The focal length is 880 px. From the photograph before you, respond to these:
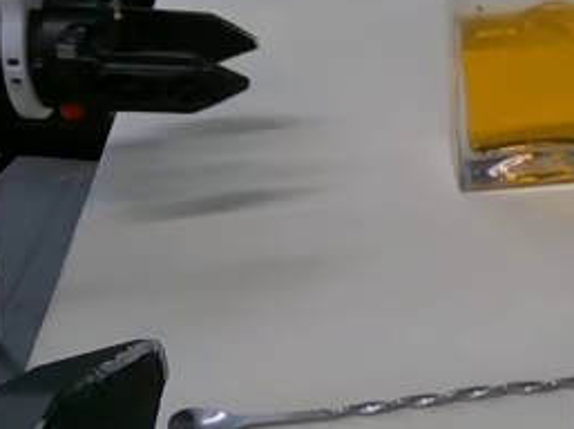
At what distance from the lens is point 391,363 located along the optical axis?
1.175 feet

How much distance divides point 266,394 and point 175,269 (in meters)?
0.101

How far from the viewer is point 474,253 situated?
1.349 ft

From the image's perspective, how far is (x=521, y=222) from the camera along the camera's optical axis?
0.426 m

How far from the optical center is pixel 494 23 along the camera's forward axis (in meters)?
0.405

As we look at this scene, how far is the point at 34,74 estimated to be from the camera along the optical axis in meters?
0.450

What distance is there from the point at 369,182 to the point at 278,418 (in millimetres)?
169

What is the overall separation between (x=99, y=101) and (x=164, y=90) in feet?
0.115

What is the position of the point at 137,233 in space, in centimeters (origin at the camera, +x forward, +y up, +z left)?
(46.0, -1.0, 7.5)

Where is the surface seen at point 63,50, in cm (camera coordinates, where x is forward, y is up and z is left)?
(44.2, 7.7, 10.5)

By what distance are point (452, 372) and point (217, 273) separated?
12.9 cm

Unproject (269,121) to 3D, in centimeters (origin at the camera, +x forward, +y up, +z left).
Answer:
(53.5, 5.4, 1.0)

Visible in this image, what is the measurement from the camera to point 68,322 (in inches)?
16.04

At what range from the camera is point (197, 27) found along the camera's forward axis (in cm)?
50.3

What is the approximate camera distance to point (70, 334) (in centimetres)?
40.1

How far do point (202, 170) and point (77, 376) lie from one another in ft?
1.383

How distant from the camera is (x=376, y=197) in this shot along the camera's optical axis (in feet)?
1.505

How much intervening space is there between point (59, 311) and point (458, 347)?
0.185 metres
